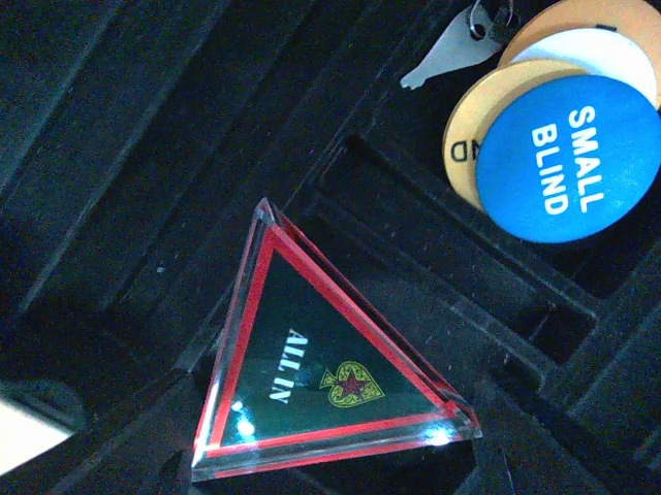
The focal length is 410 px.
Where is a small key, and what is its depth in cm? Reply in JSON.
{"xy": [458, 51], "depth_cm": 12.7}
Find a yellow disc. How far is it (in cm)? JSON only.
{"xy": [503, 85], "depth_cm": 11.3}
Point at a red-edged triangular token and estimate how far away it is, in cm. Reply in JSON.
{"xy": [317, 382], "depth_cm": 9.1}
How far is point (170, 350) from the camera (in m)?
0.135
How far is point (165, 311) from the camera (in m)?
0.132
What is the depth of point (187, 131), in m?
0.123
